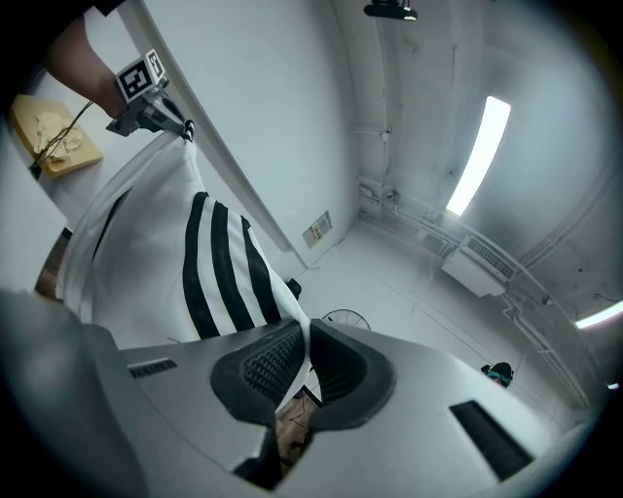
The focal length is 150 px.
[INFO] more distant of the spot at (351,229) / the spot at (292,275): spot at (351,229)
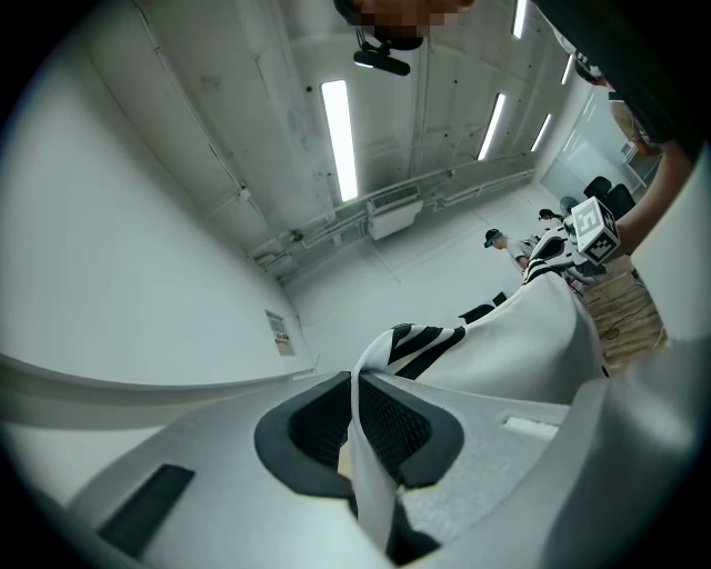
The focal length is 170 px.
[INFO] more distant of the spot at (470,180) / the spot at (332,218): spot at (470,180)
